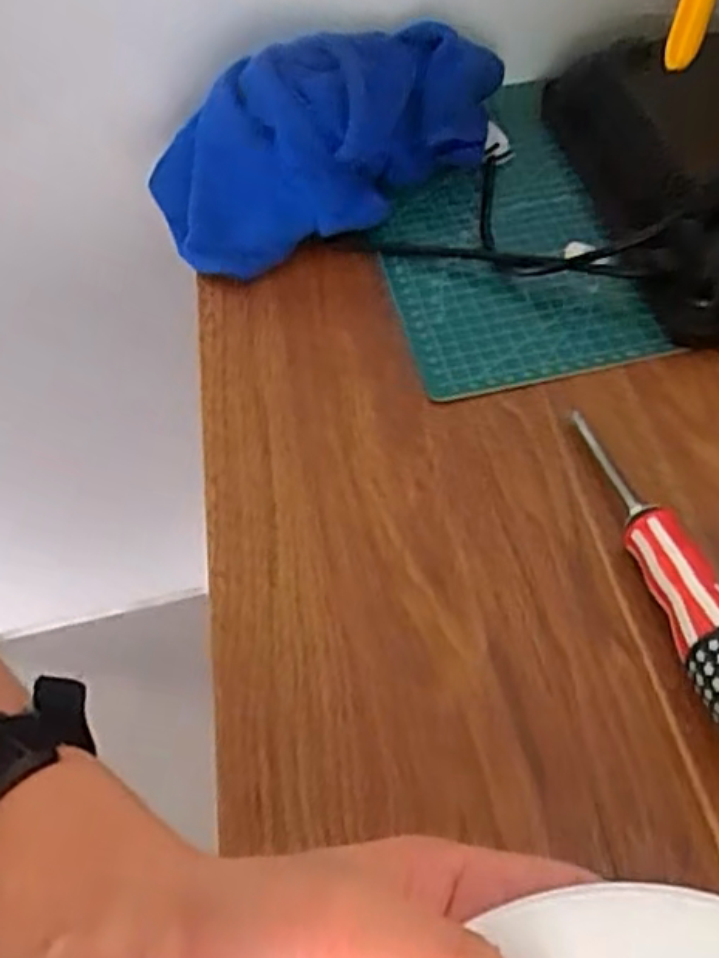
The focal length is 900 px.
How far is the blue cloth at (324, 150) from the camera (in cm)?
57.7
